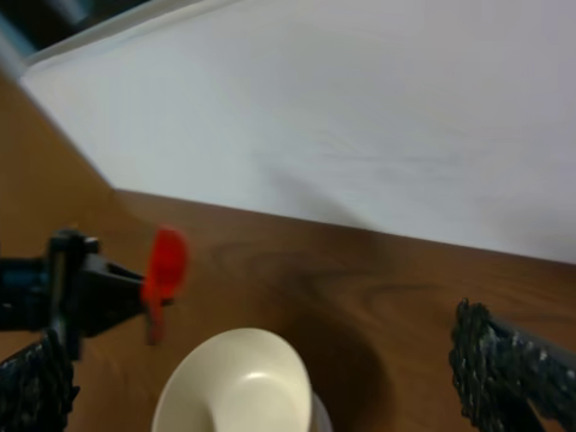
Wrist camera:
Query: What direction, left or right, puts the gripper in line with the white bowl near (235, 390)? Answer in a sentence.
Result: Horizontally, the white bowl near (235, 390) is offset from the gripper to the left.
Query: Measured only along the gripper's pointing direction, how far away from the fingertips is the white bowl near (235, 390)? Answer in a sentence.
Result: The gripper's remaining advance to be level with the white bowl near (235, 390) is 24.6 centimetres.
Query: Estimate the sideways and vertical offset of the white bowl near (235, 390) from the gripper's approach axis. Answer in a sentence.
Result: The in-plane displacement from the gripper axis to the white bowl near (235, 390) amounts to 1.5 centimetres to the left and 29.4 centimetres down.
